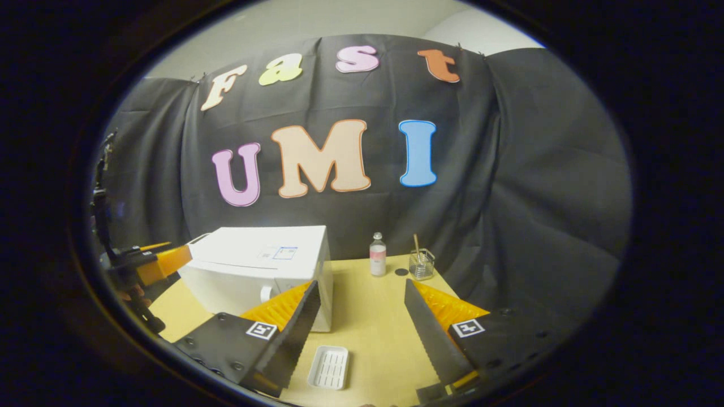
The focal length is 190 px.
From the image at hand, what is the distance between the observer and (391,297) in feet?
1.745

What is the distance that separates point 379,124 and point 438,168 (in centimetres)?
31.0

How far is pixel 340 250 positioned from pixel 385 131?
0.584 m

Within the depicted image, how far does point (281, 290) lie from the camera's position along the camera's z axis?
0.293 metres

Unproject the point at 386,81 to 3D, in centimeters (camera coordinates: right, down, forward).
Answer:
(9.8, -59.6, 56.2)

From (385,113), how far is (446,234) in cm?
65.1

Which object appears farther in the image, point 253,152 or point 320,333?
point 253,152

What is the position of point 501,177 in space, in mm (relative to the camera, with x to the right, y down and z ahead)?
(652, -170, 651)

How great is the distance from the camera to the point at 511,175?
0.593 metres

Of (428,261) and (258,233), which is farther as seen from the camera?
(428,261)

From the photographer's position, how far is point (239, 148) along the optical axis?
2.043ft

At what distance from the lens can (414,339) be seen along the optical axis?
1.113 ft

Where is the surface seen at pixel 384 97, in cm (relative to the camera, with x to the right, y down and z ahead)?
(9.0, -49.8, 58.3)

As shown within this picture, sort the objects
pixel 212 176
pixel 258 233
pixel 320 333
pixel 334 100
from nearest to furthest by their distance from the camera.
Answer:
pixel 320 333, pixel 258 233, pixel 334 100, pixel 212 176

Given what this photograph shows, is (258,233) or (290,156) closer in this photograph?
(258,233)

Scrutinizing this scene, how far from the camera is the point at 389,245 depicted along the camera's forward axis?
0.780 m

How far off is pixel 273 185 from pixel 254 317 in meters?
0.697

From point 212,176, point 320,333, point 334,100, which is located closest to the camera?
point 320,333

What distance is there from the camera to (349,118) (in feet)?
1.981

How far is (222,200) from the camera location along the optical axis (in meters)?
0.689

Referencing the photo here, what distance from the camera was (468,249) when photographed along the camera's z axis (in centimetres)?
81.2

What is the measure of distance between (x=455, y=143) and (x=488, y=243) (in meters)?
0.591

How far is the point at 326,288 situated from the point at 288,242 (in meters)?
0.172
